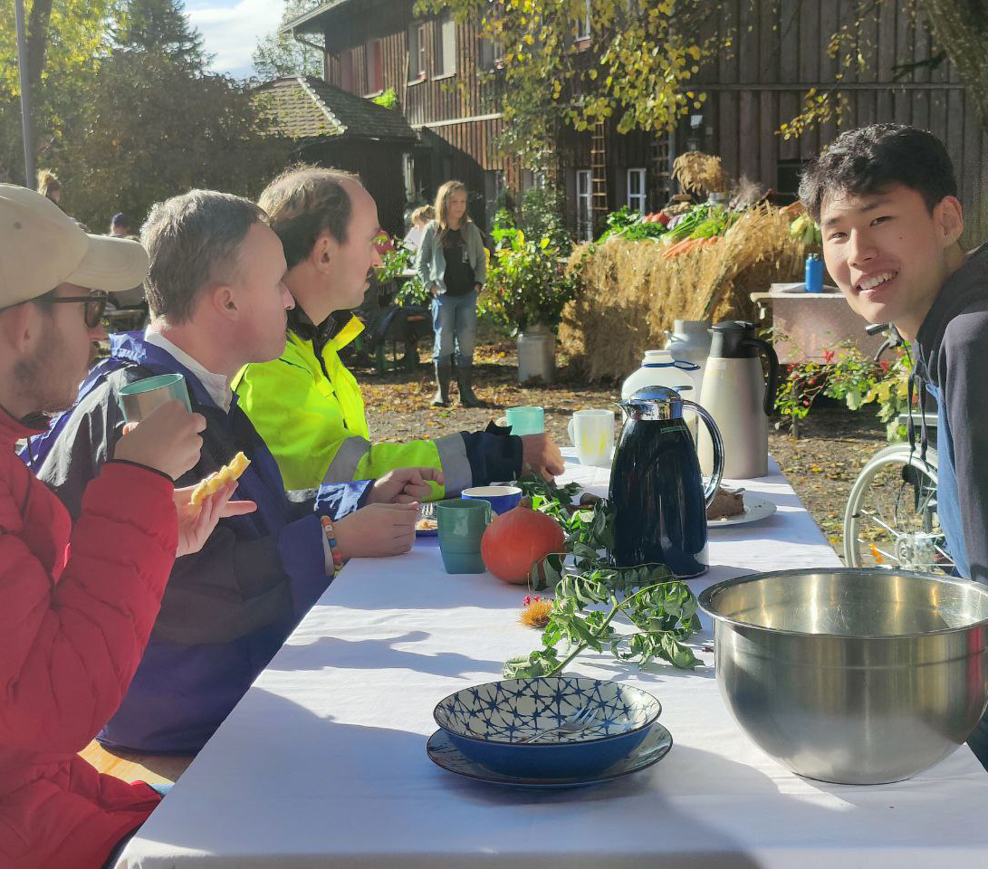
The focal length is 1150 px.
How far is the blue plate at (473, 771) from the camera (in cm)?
132.8
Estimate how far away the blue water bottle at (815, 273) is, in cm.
843.0
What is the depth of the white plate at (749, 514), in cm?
260.5
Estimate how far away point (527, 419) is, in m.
3.115
